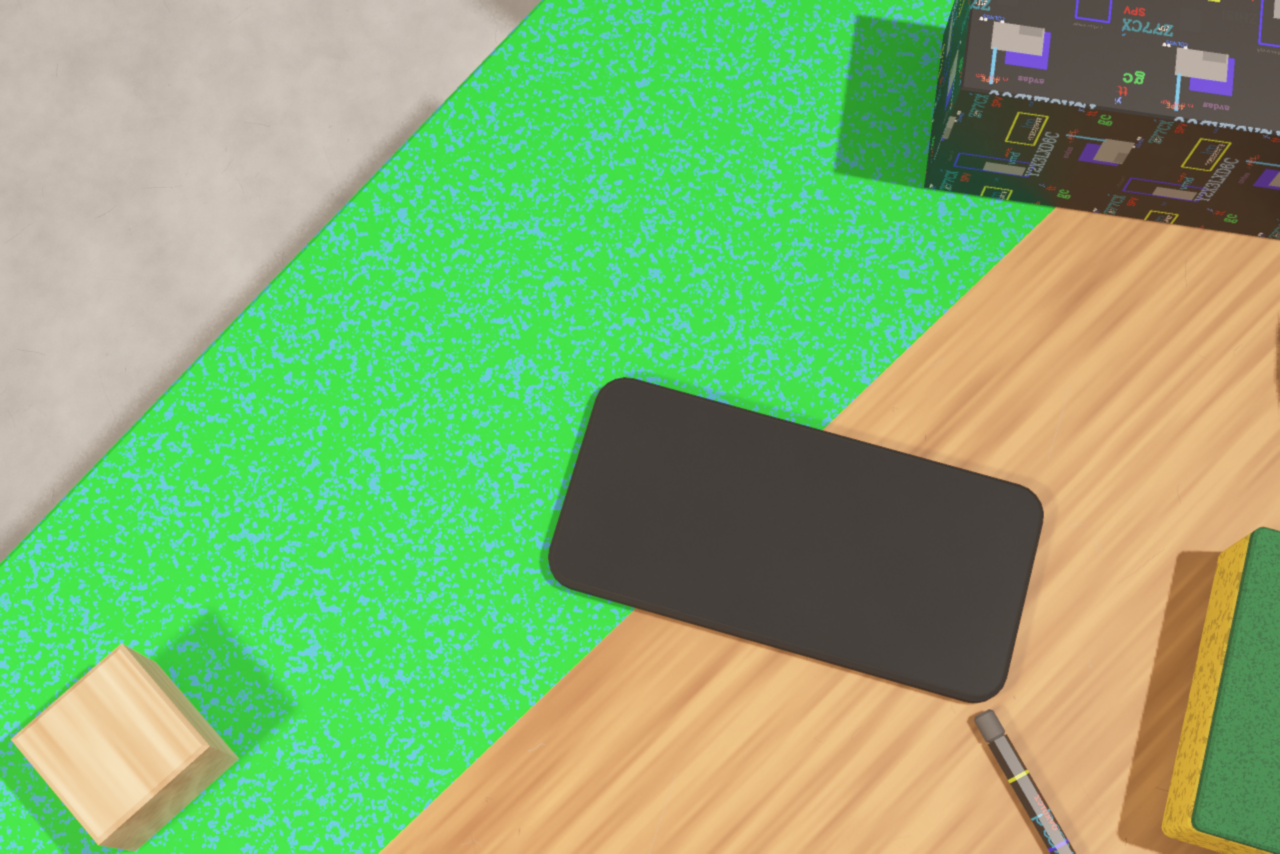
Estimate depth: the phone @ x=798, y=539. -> around 57.8 cm
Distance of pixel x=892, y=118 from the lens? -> around 62.9 cm
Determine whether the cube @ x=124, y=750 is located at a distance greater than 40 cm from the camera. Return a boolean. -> true
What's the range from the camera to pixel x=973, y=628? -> around 56.9 cm
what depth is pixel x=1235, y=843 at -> around 52.9 cm
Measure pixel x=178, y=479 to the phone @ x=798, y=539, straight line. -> around 20.8 cm
